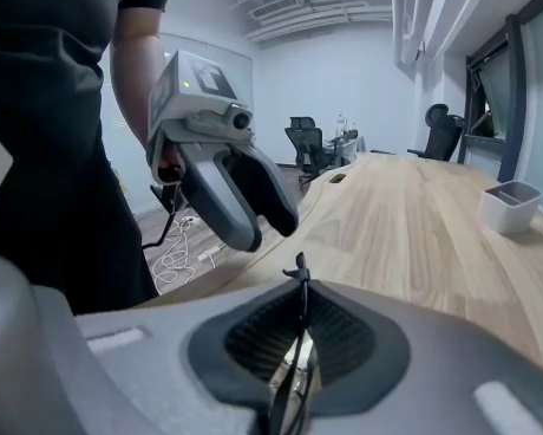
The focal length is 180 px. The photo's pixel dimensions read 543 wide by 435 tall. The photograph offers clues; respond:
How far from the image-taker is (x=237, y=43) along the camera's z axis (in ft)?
7.99

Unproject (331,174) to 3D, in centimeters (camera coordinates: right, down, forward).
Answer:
(20.7, -14.9, 58.5)

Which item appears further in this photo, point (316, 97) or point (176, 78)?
point (316, 97)

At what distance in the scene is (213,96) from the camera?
0.14m

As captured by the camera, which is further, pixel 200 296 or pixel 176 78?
pixel 200 296

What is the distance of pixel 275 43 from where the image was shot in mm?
2578

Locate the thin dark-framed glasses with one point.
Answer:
(301, 298)

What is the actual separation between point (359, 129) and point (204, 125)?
308.5cm

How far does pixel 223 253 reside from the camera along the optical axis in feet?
4.76

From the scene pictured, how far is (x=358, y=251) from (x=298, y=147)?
215.3cm

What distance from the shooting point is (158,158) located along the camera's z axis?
5.58 inches

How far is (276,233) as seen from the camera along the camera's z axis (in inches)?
11.71

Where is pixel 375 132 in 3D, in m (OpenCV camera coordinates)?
(1.668, -1.348, 2.348)

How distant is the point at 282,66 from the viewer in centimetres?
272.1

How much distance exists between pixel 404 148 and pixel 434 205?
274.1 centimetres

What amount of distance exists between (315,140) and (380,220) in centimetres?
196.9

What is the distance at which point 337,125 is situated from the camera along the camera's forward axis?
2546mm

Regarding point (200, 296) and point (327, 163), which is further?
point (327, 163)
